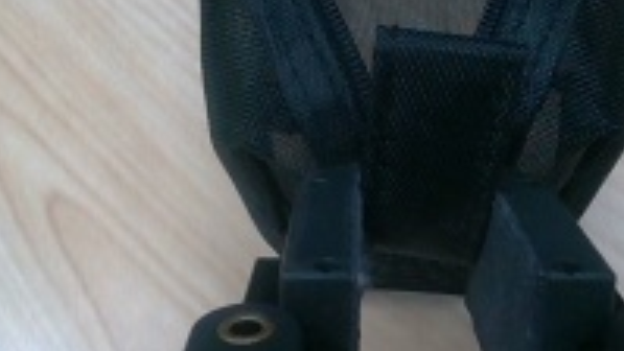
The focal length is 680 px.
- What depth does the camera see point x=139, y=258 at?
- 6.4 in.
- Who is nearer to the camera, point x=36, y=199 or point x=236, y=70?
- Point x=236, y=70.
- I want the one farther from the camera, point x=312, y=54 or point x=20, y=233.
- Point x=20, y=233.
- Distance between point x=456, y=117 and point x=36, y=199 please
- 4.8 in.
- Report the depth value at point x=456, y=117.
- 3.5 in.
